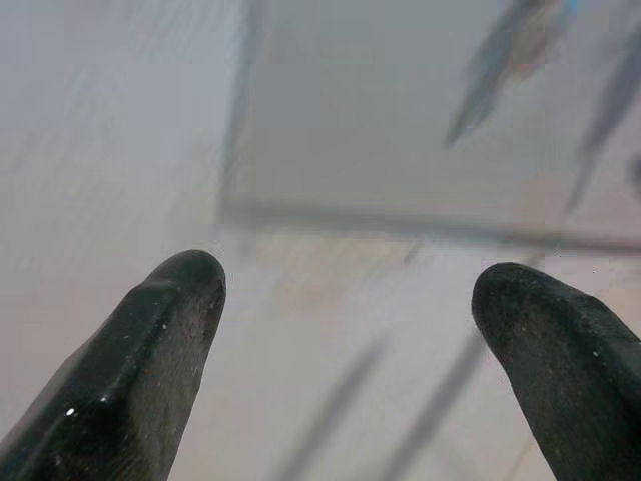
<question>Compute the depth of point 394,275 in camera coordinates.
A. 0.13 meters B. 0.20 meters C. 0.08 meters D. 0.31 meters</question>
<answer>B.</answer>
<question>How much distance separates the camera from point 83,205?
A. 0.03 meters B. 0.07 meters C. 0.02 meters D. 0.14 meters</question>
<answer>D.</answer>
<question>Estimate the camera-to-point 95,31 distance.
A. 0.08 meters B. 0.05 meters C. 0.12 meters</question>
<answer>C.</answer>
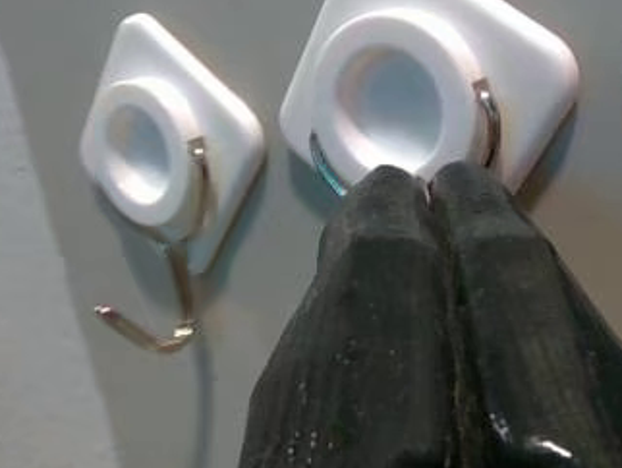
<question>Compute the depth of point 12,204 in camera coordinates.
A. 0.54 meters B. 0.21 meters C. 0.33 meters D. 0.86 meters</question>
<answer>B.</answer>
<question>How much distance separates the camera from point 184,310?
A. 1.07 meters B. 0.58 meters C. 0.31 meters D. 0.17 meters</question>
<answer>D.</answer>
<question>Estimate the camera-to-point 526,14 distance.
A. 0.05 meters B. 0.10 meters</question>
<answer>B.</answer>
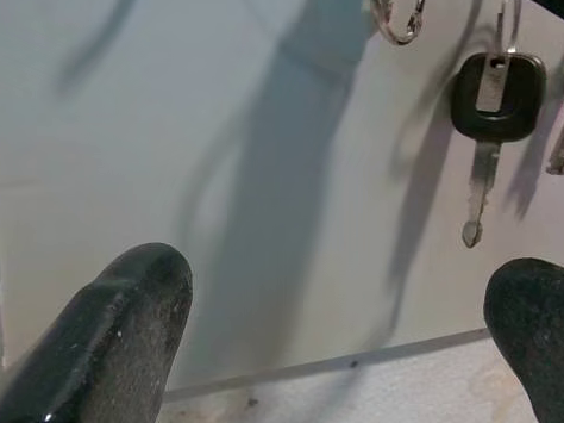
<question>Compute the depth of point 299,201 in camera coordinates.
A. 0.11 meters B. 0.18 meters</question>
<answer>B.</answer>
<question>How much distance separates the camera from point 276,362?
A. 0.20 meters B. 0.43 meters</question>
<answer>A.</answer>
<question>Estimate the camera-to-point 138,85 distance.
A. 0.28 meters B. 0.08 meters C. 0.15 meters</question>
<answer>C.</answer>
